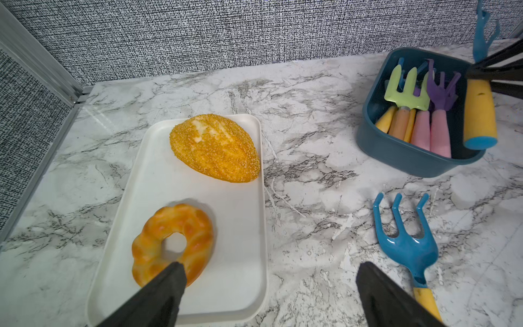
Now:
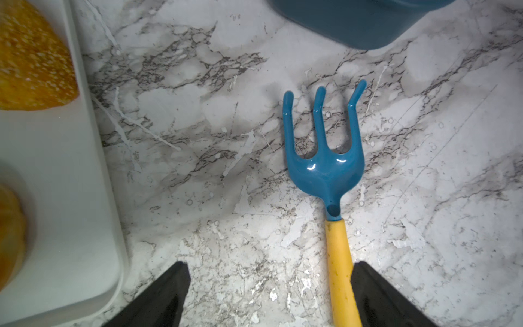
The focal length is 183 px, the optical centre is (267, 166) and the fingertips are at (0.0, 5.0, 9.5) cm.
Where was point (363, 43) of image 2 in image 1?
[418, 174]
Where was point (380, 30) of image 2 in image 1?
[431, 169]
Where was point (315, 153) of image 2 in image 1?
[397, 235]
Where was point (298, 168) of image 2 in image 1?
[387, 243]
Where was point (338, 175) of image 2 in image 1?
[418, 254]
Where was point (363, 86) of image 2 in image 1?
[426, 197]
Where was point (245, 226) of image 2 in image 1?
[348, 281]
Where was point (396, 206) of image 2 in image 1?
[474, 293]
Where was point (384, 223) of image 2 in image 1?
[467, 306]
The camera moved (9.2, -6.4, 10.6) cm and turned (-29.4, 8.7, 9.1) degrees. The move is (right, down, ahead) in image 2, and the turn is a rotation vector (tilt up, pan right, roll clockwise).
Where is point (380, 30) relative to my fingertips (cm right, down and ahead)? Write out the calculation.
In image 1: (431, 169)
Lens distortion: small
Without the rotation = (431, 169) rotated by (29.4, -8.7, -9.1) degrees = (399, 46)
Shift in x = 399 - 380 = 19 px
Pixels from centre = 399 - 267 = 132 px
Depth = (focal length × move right - pixels from centre × move ahead) / shift = (183 × 9.2 - 132 × 10.6) / 19 = (1683.6 - 1399.2) / 19 = 284.4 / 19 = 15.0 cm
Right of the camera ≈ 9.3 cm
Down from the camera ≈ -10.4 cm
From the fingertips = (right, down, depth) - fingertips = (9.3, -10.4, 15.0) - (0.0, 5.0, 9.5) = (9.3, -15.4, 5.5) cm
If I closed now, would that point be between the fingertips? no
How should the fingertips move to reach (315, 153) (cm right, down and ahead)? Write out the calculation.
In image 1: (397, 235)
Lens distortion: small
Without the rotation = (397, 235) rotated by (29.4, -8.7, -9.1) degrees = (357, 120)
Shift in x = 357 - 315 = 42 px
Pixels from centre = 357 - 267 = 90 px
Depth = (focal length × move right - pixels from centre × move ahead) / shift = (183 × 9.2 - 90 × 10.6) / 42 = (1683.6 - 954) / 42 = 729.6 / 42 = 17.4 cm
Right of the camera = (x - centre x) × depth / focal length = (315 - 267) × 17.4 / 183 = 4.6 cm
Down from the camera = (y - centre y) × depth / focal length = (153 - 166) × 17.4 / 183 = -1.2 cm
From the fingertips = (right, down, depth) - fingertips = (4.6, -1.2, 17.4) - (0.0, 5.0, 9.5) = (4.6, -6.2, 7.9) cm
If I closed now, would that point be between the fingertips? no
